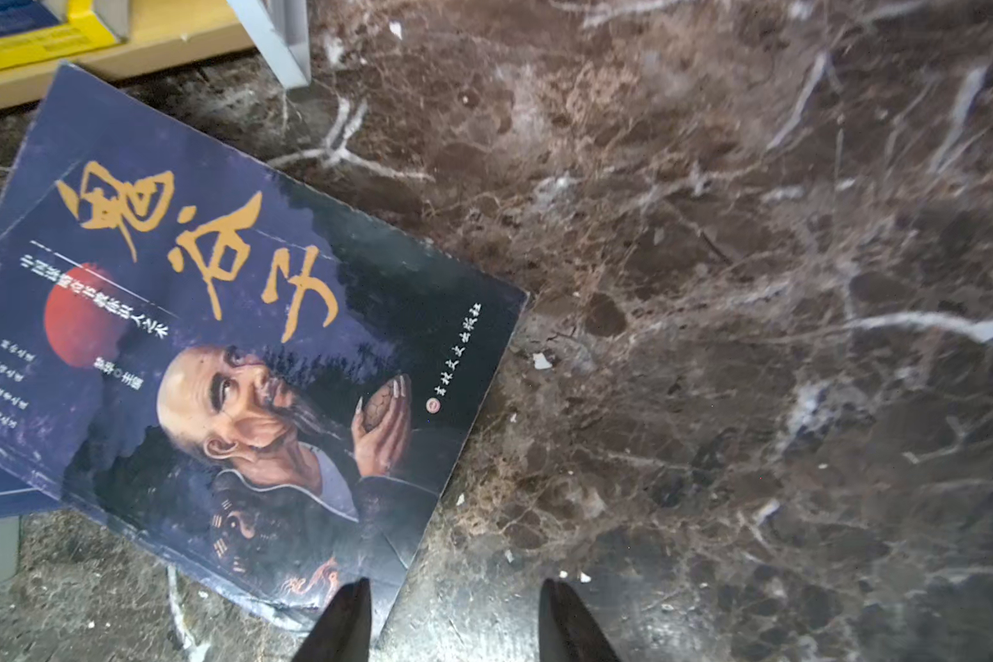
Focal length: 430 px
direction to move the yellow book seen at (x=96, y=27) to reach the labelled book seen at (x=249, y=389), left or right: right
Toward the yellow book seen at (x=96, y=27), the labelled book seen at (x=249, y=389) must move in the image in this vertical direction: up.
